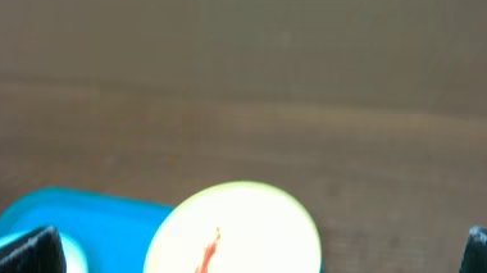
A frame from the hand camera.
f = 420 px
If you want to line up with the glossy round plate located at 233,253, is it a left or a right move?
left

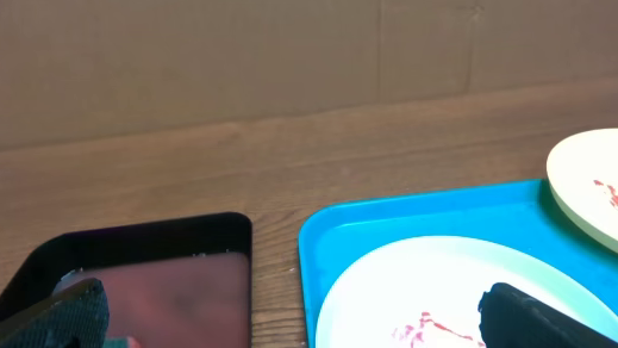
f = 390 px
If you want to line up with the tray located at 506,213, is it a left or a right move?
right

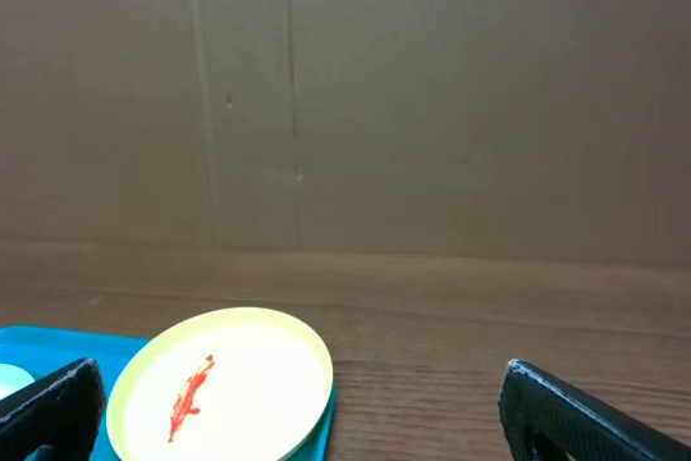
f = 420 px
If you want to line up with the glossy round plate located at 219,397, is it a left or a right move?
left

